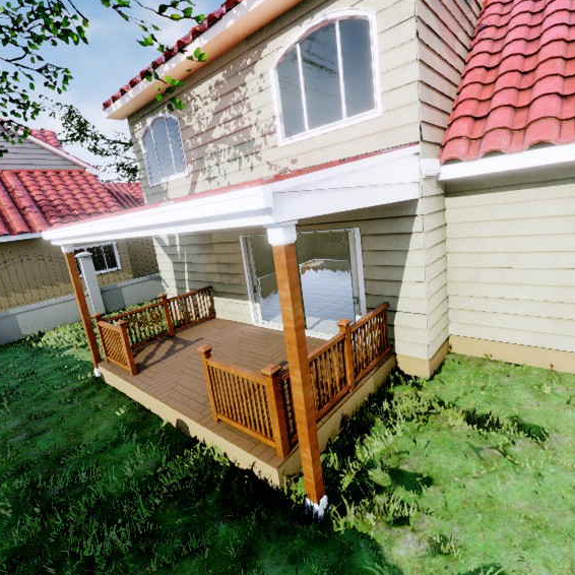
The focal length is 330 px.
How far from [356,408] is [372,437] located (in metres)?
0.41

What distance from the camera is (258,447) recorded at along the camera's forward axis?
3.73 meters

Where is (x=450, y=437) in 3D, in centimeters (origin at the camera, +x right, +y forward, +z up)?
(197, 404, -181)

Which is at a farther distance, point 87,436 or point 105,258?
point 105,258

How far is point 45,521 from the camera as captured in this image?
3519mm

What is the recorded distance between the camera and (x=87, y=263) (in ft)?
37.3

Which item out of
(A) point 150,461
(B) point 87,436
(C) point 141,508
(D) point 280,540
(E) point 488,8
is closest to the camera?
(D) point 280,540

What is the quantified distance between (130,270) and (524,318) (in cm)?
1626

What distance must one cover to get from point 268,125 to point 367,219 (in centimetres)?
264

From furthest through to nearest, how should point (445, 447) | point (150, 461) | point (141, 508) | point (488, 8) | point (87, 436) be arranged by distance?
point (488, 8) → point (87, 436) → point (150, 461) → point (445, 447) → point (141, 508)

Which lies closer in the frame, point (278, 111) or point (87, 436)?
point (87, 436)

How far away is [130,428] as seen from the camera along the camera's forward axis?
497 cm

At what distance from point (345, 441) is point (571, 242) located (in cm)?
411

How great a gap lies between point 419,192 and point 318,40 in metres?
2.91

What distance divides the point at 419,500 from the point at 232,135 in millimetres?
6686

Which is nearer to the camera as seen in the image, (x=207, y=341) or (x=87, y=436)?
(x=87, y=436)

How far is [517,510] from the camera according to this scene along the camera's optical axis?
308 cm

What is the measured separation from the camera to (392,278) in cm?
522

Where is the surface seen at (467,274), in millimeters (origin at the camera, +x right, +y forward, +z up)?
(3016, 5531, 225)

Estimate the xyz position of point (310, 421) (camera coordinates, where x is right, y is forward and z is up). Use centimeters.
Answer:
(20, 301, -121)

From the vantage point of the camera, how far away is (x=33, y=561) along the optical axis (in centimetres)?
311

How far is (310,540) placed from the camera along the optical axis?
3.01 metres

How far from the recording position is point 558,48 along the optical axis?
474 cm
